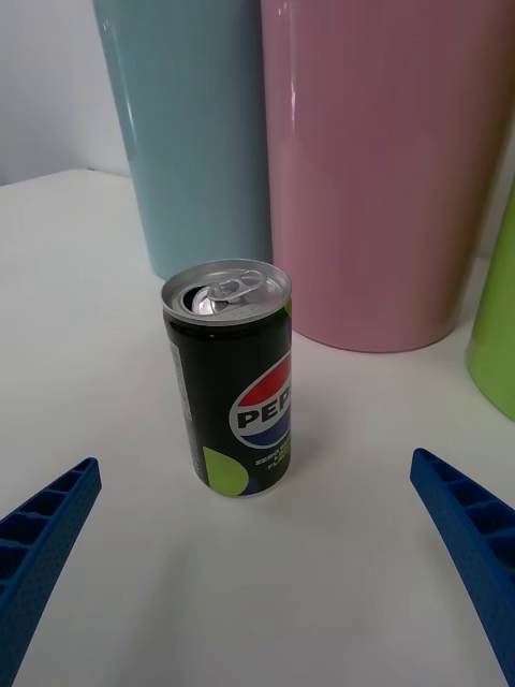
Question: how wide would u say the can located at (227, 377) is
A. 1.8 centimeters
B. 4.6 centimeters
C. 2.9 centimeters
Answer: B

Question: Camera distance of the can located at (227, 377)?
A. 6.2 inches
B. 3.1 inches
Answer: A

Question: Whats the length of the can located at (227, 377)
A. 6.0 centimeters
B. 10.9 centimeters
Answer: B

